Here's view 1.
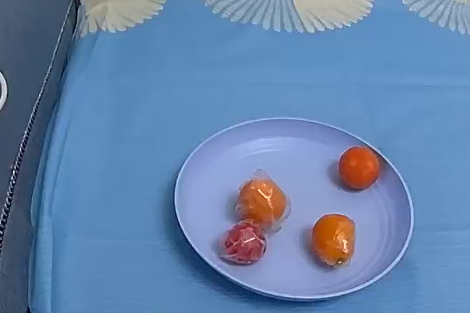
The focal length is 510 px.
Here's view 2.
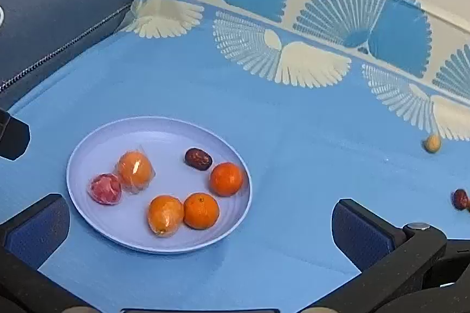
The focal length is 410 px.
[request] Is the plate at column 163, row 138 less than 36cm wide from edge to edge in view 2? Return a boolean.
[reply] true
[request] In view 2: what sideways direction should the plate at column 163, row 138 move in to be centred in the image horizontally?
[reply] right
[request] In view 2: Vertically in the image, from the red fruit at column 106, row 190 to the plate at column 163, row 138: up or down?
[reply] up
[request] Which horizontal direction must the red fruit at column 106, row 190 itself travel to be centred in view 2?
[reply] right
